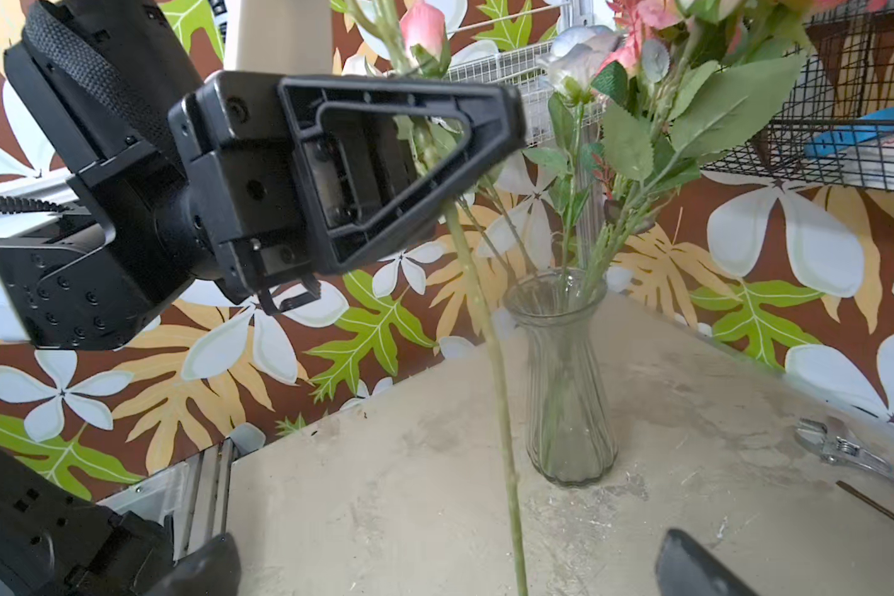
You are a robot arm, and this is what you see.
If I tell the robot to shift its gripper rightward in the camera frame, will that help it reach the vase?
yes
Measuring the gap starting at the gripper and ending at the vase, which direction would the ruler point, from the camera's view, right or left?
right
